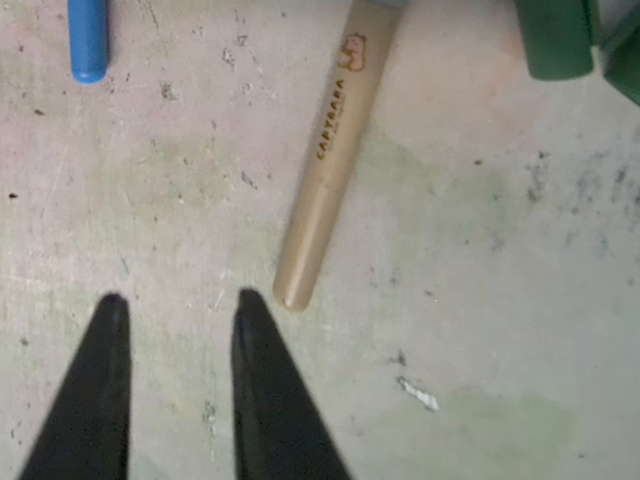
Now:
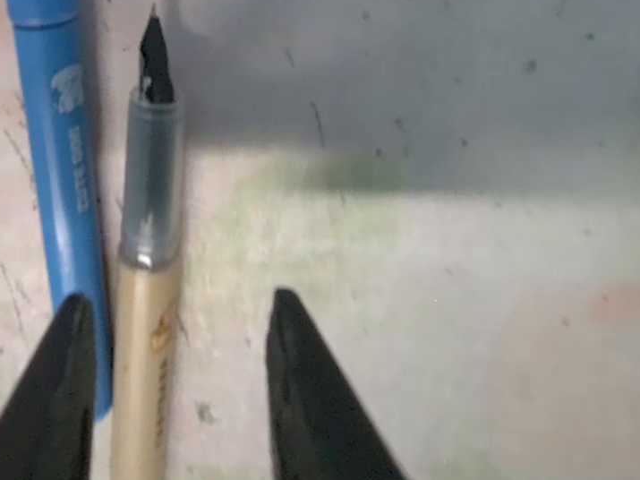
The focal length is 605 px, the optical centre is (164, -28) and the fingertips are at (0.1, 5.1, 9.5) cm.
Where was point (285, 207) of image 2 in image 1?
out of view
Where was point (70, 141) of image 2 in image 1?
out of view
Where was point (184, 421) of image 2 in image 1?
[152, 99]
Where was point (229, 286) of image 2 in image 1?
out of view
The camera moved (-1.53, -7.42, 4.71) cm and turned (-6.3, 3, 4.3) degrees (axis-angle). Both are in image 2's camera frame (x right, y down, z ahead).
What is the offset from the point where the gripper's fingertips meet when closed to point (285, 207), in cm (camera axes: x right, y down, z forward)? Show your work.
Same point in image 1: out of view, so can't triangulate
Depth ~ 11.5 cm
Right of the camera ~ 2.3 cm
Down from the camera ~ 4.1 cm
From the fingertips = (right, down, depth) - fingertips = (2.3, 4.1, 11.5) - (0.1, 5.1, 9.5) = (2.2, -1.0, 2.0) cm
Would closing now pinch that exact spot? no
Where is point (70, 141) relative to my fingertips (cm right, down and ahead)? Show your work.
Same point in image 1: out of view, so can't triangulate
Depth ~ 11.1 cm
Right of the camera ~ -1.7 cm
Down from the camera ~ 2.9 cm
From the fingertips = (right, down, depth) - fingertips = (-1.7, 2.9, 11.1) - (0.1, 5.1, 9.5) = (-1.8, -2.2, 1.6) cm
Would closing now pinch that exact spot? no
